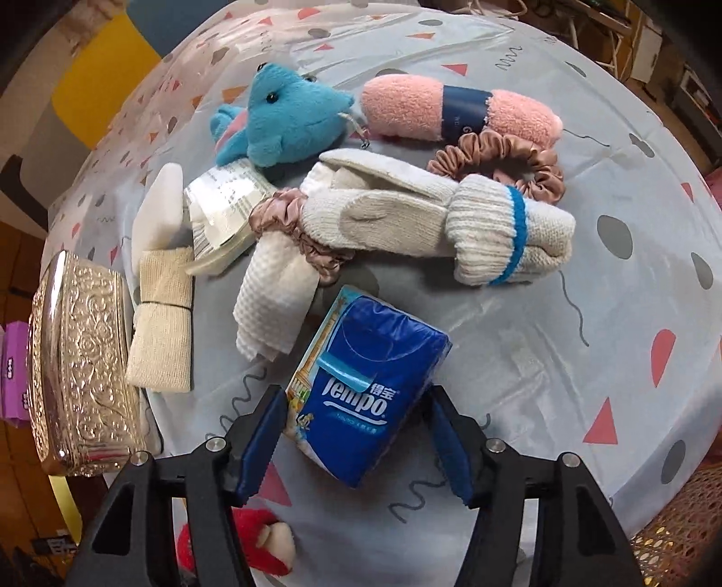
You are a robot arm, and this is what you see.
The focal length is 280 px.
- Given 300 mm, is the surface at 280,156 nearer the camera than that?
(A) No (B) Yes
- (B) Yes
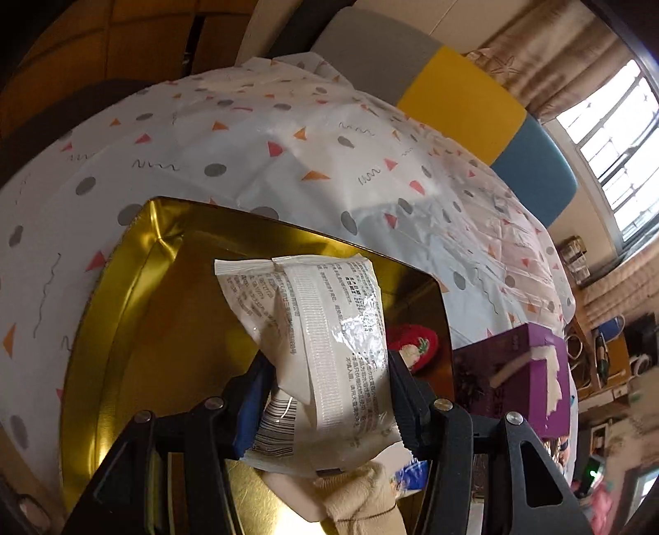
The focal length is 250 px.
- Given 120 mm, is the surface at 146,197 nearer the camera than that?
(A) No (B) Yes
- (A) No
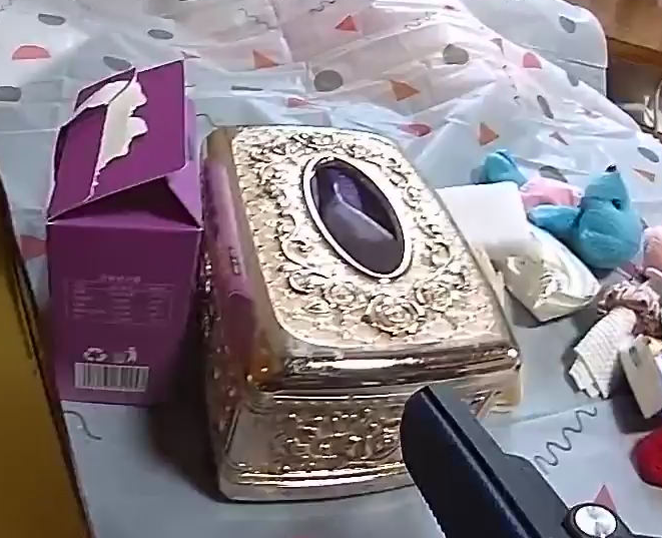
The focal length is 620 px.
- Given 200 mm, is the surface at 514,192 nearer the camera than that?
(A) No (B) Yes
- (A) No
